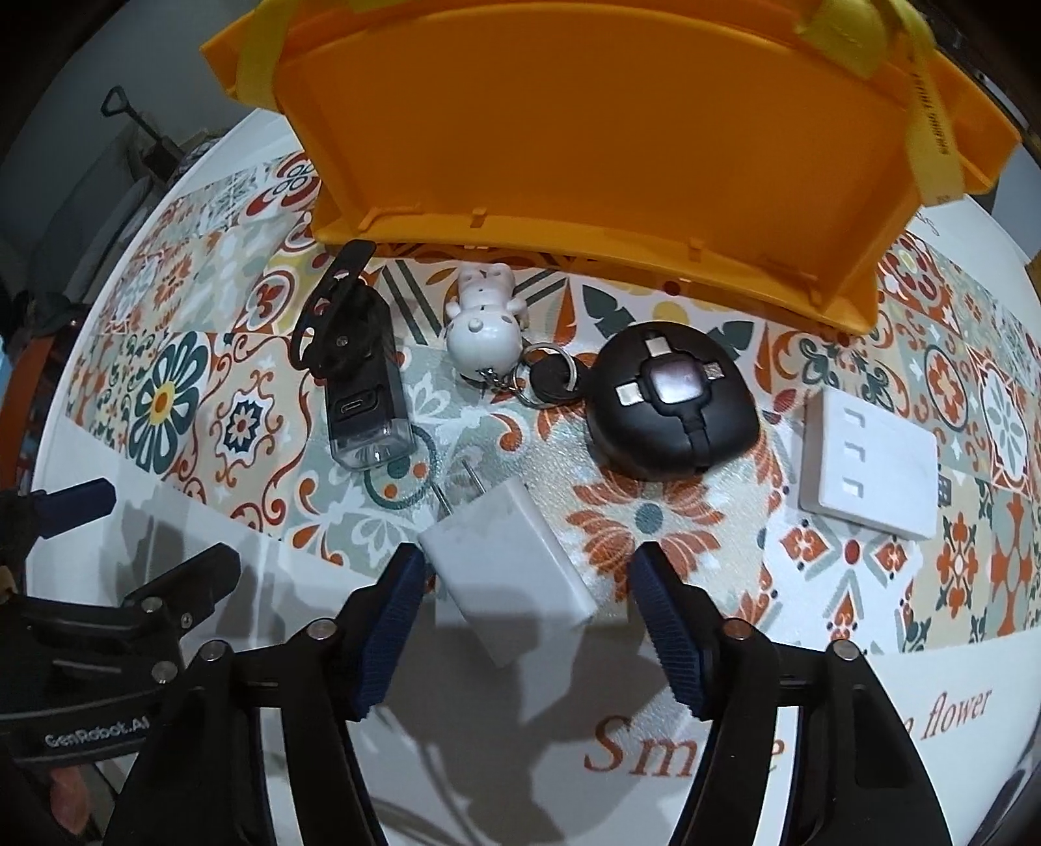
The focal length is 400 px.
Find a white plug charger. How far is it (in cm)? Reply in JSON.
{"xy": [510, 572], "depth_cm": 10.8}
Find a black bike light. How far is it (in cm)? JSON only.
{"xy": [362, 382], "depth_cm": 13.2}
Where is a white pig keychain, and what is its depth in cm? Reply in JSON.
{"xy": [486, 327], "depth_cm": 12.5}
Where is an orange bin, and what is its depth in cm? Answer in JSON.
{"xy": [604, 143], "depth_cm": 10.6}
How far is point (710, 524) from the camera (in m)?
0.128
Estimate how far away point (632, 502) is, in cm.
13.3
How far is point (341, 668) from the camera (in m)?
0.066
